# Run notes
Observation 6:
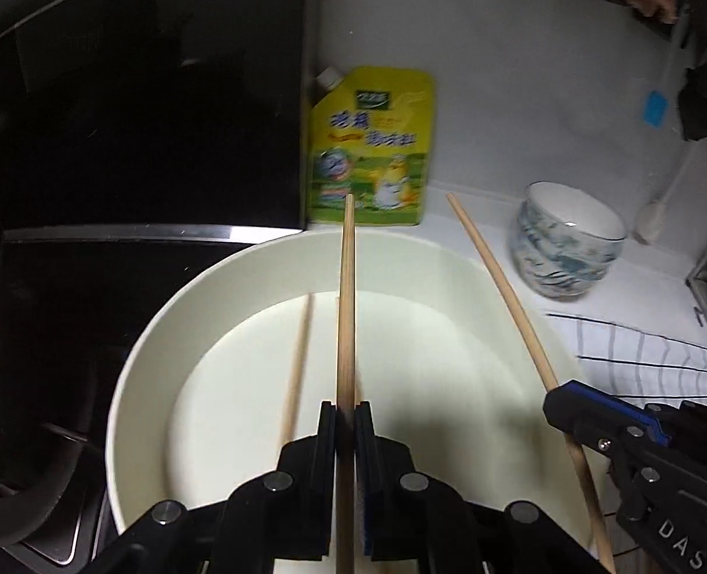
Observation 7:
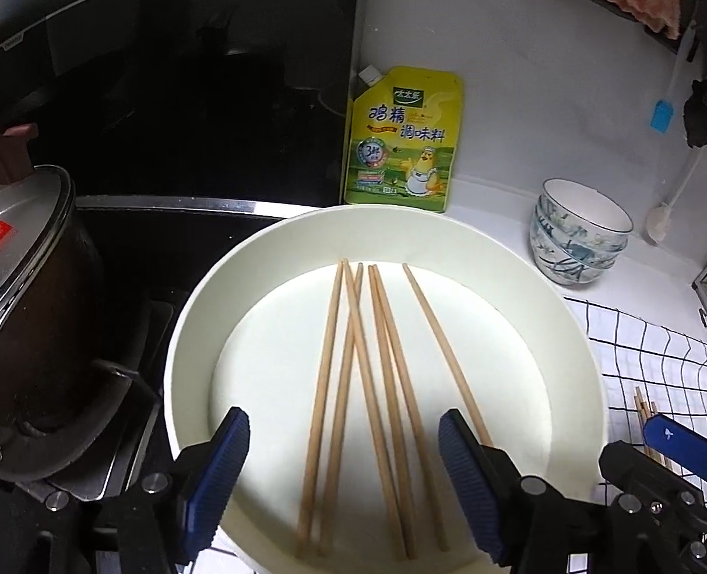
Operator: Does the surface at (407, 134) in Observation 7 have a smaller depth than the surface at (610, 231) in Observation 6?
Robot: No.
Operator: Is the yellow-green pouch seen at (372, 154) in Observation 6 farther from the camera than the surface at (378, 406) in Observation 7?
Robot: Yes.
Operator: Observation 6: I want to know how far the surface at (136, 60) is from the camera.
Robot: 22.3 cm.
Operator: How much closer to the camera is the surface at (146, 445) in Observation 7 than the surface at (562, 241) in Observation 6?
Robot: 7.6 cm.
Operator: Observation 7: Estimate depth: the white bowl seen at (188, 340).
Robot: 20.3 cm.
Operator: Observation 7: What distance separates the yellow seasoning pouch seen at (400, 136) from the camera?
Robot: 38.5 cm.
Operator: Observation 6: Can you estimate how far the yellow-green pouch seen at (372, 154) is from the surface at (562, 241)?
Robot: 20.7 cm.
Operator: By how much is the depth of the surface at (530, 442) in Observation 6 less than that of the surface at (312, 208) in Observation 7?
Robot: 17.9 cm.
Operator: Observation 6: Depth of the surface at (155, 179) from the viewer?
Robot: 31.8 cm.
